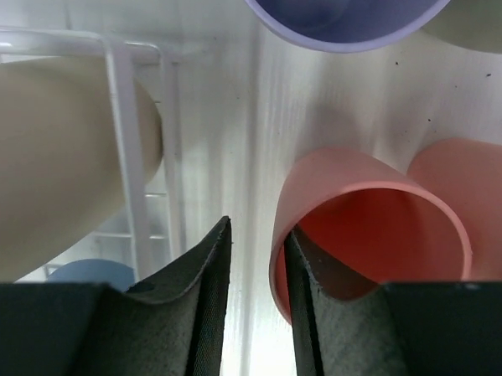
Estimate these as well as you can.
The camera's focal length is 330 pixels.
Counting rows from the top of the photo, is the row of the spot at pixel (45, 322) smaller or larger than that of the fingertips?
larger
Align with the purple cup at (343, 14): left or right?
right
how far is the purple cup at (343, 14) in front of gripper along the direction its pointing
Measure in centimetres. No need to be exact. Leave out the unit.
11
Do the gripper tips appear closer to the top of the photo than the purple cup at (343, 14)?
no
